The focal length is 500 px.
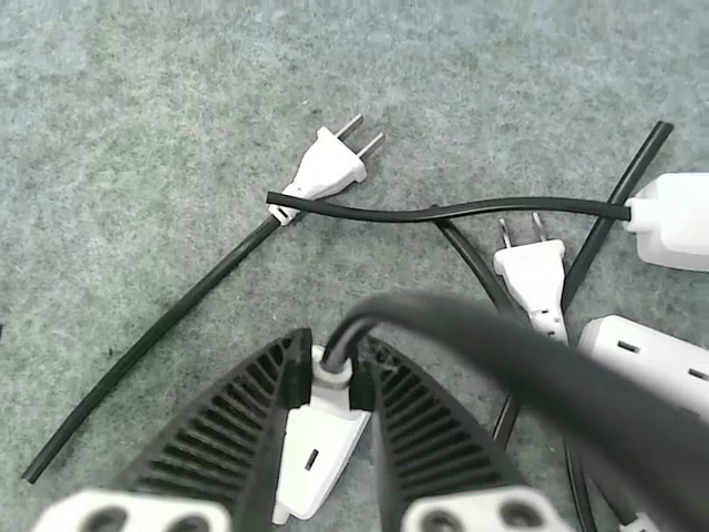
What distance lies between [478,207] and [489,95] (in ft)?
0.185

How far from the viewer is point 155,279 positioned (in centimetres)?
19.9

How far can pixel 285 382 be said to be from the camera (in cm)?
11.0

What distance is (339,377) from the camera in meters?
0.124

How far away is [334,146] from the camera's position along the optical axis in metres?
0.193

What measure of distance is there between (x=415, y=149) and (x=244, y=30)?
0.323ft

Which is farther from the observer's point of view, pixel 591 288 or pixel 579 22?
pixel 579 22

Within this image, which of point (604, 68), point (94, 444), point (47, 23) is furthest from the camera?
point (47, 23)

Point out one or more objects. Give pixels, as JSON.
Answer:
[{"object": "thick black cord", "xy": [346, 331]}]

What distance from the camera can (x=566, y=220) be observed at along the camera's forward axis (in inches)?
7.51

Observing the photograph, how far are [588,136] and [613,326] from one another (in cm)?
8.1

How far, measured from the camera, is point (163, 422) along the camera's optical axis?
0.183 metres

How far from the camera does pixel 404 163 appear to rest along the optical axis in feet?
0.667

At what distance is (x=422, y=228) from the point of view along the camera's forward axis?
0.195 meters

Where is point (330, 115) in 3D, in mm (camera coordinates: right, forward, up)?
(-15, 212, 64)

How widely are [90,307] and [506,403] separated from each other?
162mm

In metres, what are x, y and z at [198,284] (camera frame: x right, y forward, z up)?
(-0.064, 0.194, -0.007)
